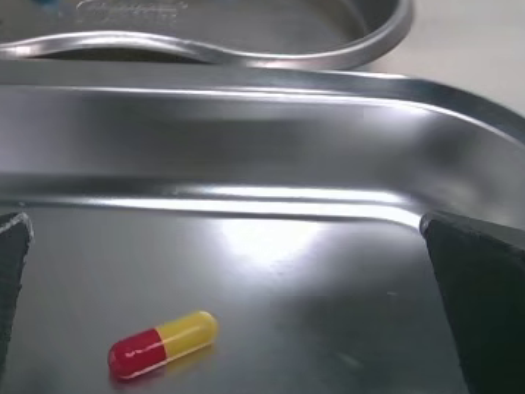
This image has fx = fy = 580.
Prompt: Need to know how long the red-yellow capsule is before moving on.
Response: At its longest, the red-yellow capsule measures roughly 2.4 centimeters.

